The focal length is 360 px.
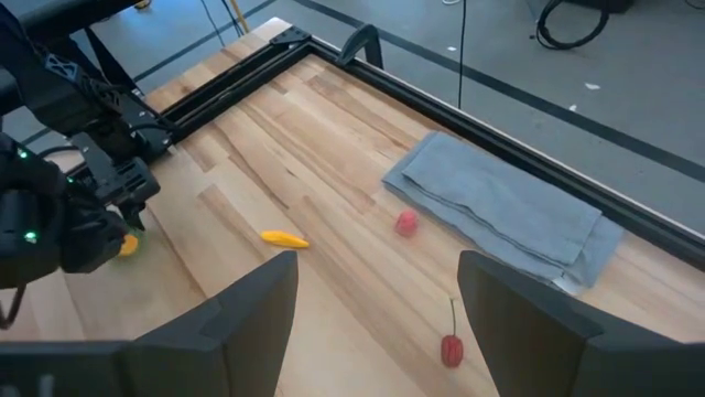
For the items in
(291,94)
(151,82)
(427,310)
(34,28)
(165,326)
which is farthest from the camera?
(151,82)

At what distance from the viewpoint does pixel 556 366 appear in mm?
65

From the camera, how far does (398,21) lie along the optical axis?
2.233 m

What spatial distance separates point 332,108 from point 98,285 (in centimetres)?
41.3

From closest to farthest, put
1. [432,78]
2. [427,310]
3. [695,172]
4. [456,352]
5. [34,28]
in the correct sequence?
[456,352], [427,310], [34,28], [695,172], [432,78]

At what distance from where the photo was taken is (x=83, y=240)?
352 millimetres

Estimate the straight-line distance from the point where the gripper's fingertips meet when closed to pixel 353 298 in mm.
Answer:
299

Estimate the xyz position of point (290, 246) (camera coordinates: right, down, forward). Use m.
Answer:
(-0.074, 0.057, 0.446)

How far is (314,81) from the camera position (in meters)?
0.628

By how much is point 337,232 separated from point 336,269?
5.0 centimetres

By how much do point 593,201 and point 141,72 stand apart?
2.796 m

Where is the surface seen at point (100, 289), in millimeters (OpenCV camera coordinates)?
(-323, 116, 461)

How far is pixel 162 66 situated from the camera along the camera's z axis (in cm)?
243.3

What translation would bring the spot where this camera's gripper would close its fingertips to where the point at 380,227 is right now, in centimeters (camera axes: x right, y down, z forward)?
(2.8, 1.5, 33.0)

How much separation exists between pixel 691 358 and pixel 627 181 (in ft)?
5.419

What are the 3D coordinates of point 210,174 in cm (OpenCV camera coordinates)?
(-21.1, -3.9, 54.4)

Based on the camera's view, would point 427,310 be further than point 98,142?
No

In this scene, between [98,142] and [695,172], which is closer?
[98,142]

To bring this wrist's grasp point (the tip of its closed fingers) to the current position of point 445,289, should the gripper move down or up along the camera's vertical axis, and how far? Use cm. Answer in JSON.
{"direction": "down", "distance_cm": 7.7}

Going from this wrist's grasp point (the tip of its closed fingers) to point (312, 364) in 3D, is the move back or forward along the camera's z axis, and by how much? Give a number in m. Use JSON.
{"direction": "forward", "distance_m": 0.253}

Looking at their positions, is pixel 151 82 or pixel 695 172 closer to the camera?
pixel 695 172

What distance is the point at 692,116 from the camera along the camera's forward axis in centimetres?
145.1

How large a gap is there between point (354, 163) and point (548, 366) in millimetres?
446

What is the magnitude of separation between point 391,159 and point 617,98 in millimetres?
1603

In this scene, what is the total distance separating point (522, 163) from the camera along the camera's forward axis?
0.444 meters

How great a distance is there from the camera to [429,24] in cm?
214.5

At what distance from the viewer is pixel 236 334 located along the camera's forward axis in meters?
0.060
